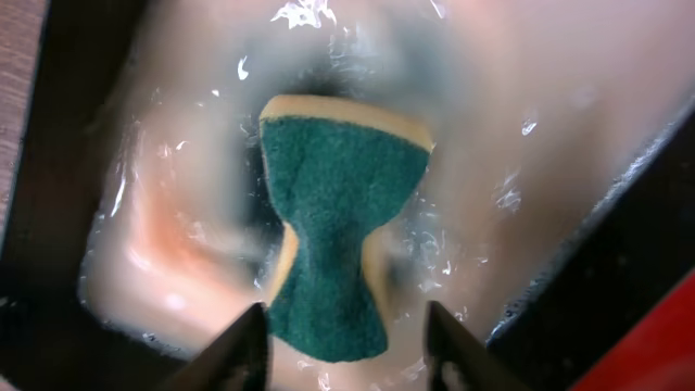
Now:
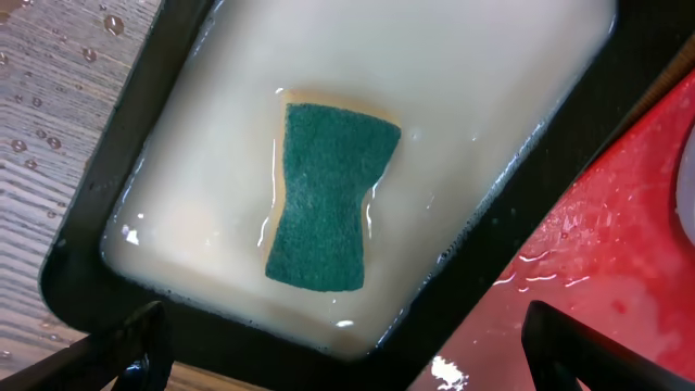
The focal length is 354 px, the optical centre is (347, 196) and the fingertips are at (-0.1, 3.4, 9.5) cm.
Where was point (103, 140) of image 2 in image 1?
[16, 182]
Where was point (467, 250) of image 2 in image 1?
[545, 310]
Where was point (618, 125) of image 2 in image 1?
out of view
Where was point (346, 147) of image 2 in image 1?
[347, 175]
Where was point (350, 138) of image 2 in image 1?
[351, 163]
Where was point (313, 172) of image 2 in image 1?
[303, 209]
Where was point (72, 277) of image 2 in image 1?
[41, 340]
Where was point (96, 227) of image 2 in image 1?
[68, 267]
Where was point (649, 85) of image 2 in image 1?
out of view
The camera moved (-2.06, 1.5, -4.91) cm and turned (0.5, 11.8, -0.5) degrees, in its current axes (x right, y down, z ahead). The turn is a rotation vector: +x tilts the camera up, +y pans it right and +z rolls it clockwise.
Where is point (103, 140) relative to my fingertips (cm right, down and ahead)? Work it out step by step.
In image 1: (16, 182)
Lens distortion: small
With the camera's turn undone = (16, 182) rotated by (-0.5, -11.8, 0.5) degrees = (-156, 178)
Parallax in x = -156 - 103 = -259 px
Pixels from centre = -156 - 347 = -503 px
Depth = (focal length * move right - pixels from centre * move ahead) / parallax = (354 * (-2.06) - (-503) * (-4.91)) / (-259) = (-729.24 - 2469.73) / (-259) = -3198.97 / (-259) = 12.4 cm
Right of the camera = (x - centre x) * depth / focal length = (103 - 347) * 12.4 / 354 = -8.5 cm
Down from the camera = (y - centre y) * depth / focal length = (140 - 196) * 12.4 / 354 = -2.0 cm
From the fingertips = (right, down, depth) - fingertips = (-8.5, -2.0, 12.4) - (-0.1, 3.4, 9.5) = (-8.4, -5.4, 2.9) cm
Between the fingers? no
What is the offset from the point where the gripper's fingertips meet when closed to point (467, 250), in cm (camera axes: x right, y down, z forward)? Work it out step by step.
In image 1: (545, 310)
Lens distortion: small
With the camera's turn undone = (545, 310) rotated by (-0.5, -11.8, 0.5) degrees = (458, 305)
Parallax in y = 305 - 250 = 55 px
Pixels from centre = 305 - 196 = 109 px
Depth = (focal length * move down - pixels from centre * move ahead) / parallax = (354 * 1.5 - 109 * (-4.91)) / 55 = (531 - (-535.19)) / 55 = 1066.19 / 55 = 19.4 cm
Right of the camera = (x - centre x) * depth / focal length = (467 - 347) * 19.4 / 354 = 6.6 cm
Down from the camera = (y - centre y) * depth / focal length = (250 - 196) * 19.4 / 354 = 3.0 cm
From the fingertips = (right, down, depth) - fingertips = (6.6, 3.0, 19.4) - (-0.1, 3.4, 9.5) = (6.7, -0.4, 9.9) cm
Between the fingers? no
